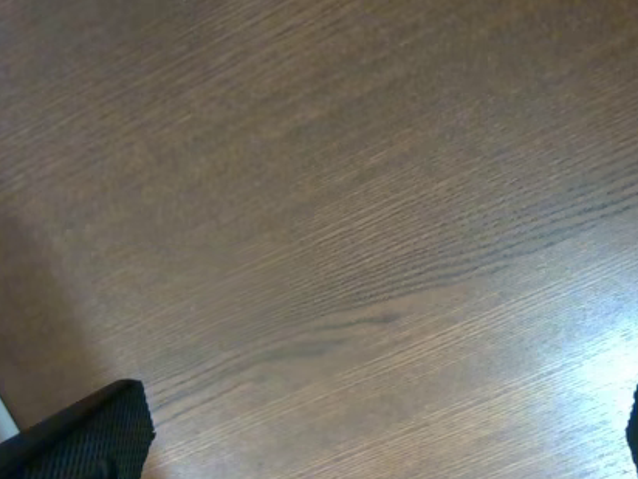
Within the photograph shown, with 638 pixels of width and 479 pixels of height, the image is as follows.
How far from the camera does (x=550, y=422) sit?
31.1cm

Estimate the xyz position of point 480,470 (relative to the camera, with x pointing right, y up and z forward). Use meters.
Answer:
(0.107, -0.153, 0.325)

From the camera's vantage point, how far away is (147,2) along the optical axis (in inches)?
12.08

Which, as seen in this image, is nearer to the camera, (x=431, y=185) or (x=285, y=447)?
(x=431, y=185)

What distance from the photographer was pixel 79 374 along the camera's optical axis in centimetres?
36.0

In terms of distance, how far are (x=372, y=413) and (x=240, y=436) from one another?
90 millimetres

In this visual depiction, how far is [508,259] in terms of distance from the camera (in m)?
0.297

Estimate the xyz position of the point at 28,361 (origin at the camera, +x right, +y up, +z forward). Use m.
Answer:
(-0.192, -0.081, 0.364)

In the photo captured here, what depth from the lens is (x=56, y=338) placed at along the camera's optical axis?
14.08 inches

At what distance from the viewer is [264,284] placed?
327 mm

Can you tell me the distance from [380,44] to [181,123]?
5.09 inches

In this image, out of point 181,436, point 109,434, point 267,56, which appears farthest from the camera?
point 181,436

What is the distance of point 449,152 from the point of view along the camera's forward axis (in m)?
0.292

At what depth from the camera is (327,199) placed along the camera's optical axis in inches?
12.20

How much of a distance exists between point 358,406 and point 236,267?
0.120 m

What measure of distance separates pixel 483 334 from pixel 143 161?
23.8 centimetres

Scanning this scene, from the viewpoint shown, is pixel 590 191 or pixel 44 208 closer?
pixel 590 191

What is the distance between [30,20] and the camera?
321 mm

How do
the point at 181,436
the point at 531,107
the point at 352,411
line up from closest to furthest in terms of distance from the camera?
the point at 531,107 < the point at 352,411 < the point at 181,436

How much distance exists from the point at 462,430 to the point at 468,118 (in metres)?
0.199

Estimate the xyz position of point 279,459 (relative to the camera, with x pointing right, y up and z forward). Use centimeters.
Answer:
(-2.5, -14.7, 34.7)

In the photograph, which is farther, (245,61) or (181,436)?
(181,436)

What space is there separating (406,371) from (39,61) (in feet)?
0.975
